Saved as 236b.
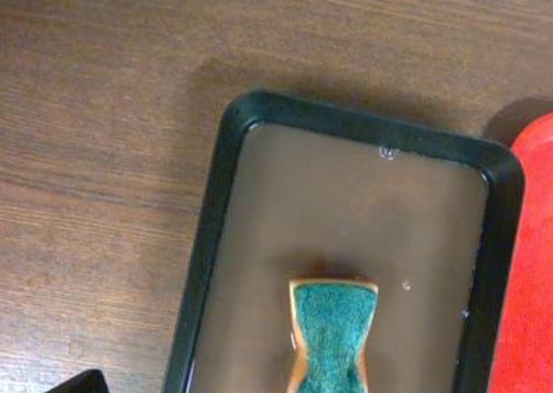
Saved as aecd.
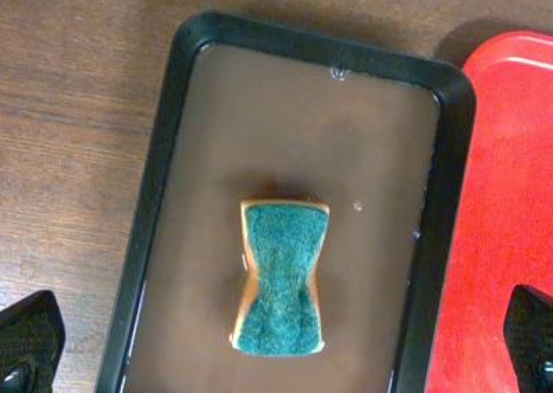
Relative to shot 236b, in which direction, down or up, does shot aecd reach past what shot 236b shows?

Down

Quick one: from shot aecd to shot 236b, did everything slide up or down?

Down

